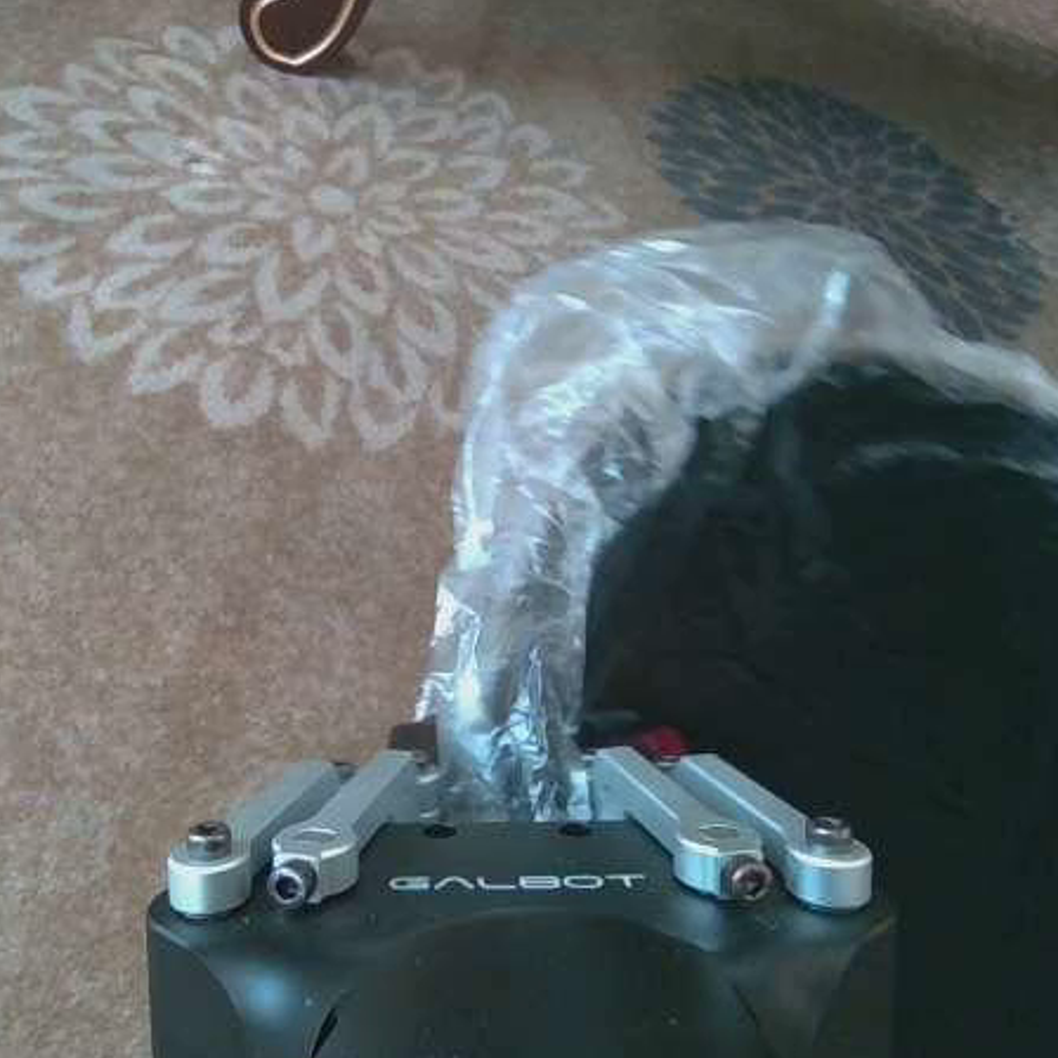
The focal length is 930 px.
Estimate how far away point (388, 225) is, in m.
0.65
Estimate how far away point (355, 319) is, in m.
0.58
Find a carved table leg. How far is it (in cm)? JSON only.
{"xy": [310, 5], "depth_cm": 68.3}
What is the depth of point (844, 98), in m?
0.95
